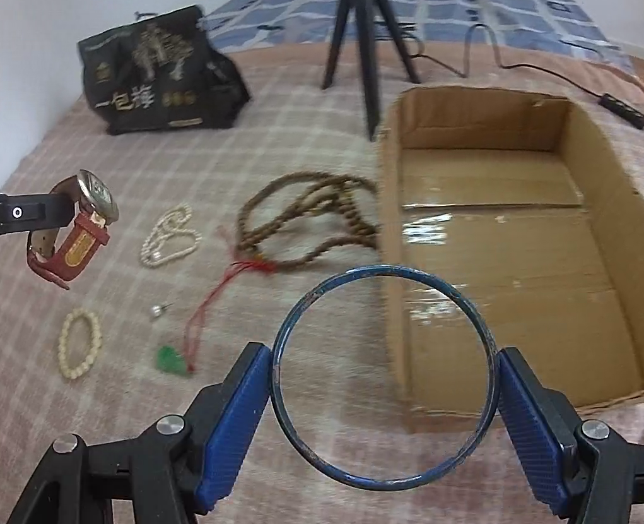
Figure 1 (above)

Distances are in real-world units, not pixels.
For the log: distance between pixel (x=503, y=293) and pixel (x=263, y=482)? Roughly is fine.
19 cm

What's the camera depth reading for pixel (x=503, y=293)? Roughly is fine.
24 cm

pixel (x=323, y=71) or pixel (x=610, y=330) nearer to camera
pixel (x=610, y=330)

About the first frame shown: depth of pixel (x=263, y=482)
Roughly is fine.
20 cm

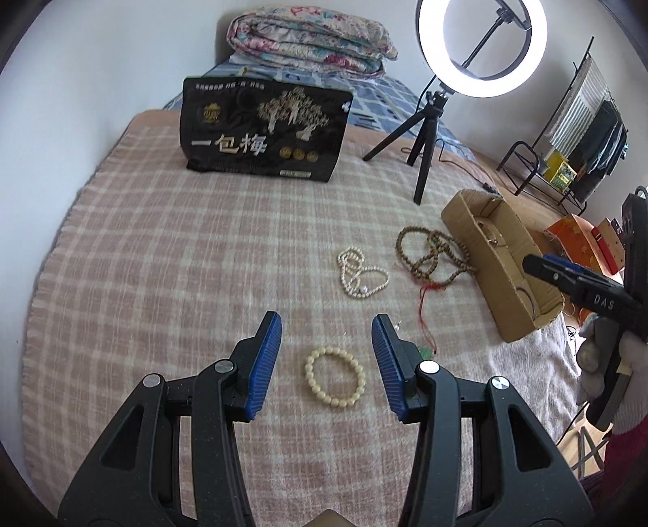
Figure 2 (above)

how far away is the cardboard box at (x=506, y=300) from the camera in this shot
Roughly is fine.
28 cm

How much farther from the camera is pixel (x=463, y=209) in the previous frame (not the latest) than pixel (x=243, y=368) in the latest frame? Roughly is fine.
21 cm

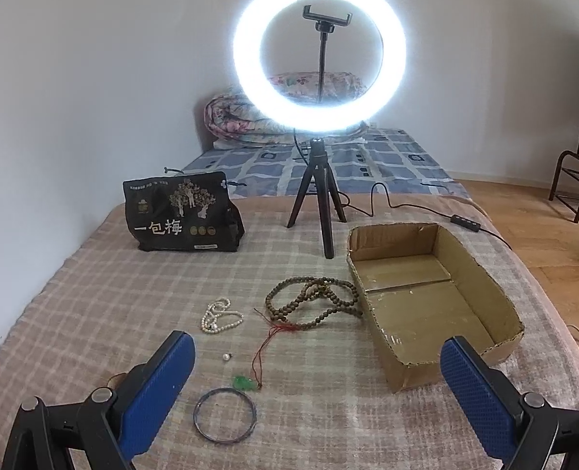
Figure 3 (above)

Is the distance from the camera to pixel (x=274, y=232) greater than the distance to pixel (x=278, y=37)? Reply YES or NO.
NO

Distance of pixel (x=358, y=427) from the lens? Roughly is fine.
25 cm

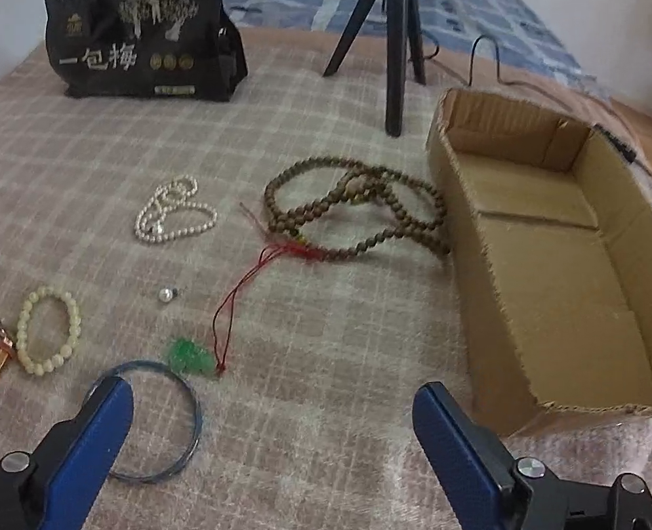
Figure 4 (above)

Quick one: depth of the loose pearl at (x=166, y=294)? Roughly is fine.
23 cm

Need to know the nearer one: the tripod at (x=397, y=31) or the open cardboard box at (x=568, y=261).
the open cardboard box

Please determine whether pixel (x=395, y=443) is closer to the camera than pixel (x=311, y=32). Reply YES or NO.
YES

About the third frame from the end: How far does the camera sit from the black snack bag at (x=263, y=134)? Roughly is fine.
32 cm

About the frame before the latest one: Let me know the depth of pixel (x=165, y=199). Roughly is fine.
53 cm

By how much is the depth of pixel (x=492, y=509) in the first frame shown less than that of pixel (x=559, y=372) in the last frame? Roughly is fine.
5 cm

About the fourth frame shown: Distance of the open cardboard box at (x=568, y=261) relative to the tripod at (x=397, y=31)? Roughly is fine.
25 cm

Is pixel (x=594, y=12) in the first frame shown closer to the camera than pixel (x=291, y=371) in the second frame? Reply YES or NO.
NO

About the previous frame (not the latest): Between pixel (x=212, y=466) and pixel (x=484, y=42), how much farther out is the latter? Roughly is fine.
100 cm

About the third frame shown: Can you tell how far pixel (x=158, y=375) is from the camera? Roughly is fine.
8 cm

